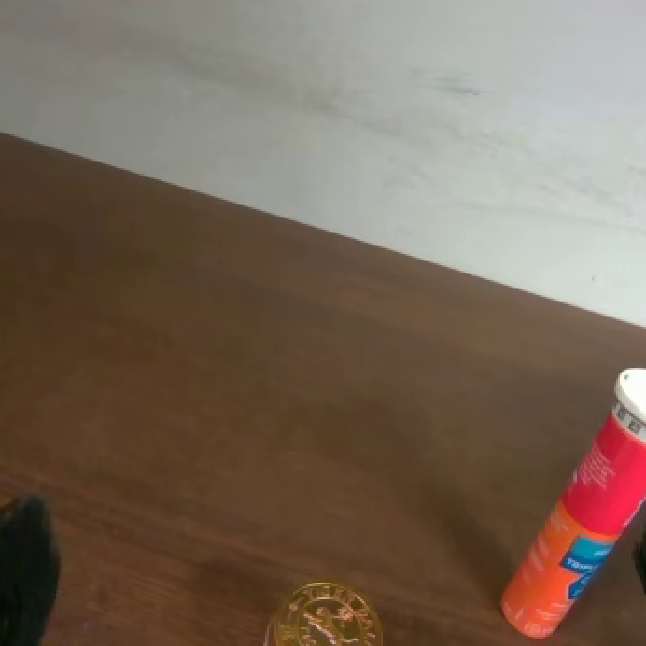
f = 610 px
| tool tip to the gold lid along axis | 4 inches |
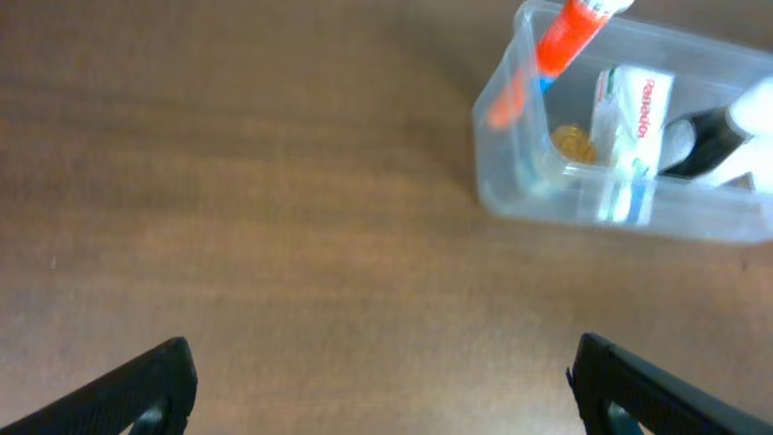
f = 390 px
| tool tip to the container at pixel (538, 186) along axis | 7 inches |
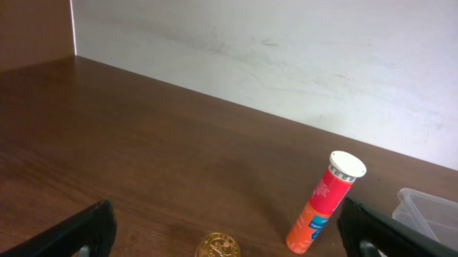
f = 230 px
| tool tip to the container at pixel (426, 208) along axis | 5 inches |
